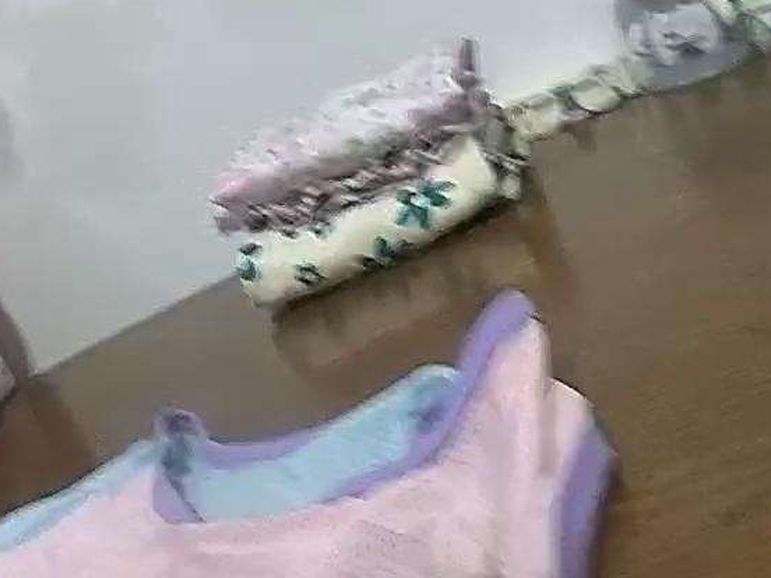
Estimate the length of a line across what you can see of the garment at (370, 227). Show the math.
Physical span ~ 16.9 cm
Edges: (244, 286), (511, 162)
Apparent span = sqrt((511 - 244)**2 + (286 - 162)**2) = 294 px
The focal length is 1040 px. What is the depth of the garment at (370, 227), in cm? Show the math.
Depth = focal length * physical span / apparent span = 1040 * 16.9 / 294 = 59.8 cm
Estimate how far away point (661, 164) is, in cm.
51.9
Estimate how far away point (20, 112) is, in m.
0.805
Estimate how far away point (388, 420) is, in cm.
34.4
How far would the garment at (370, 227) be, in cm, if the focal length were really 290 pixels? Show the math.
Depth = focal length * physical span / apparent span = 290 * 16.9 / 294 = 16.7 cm
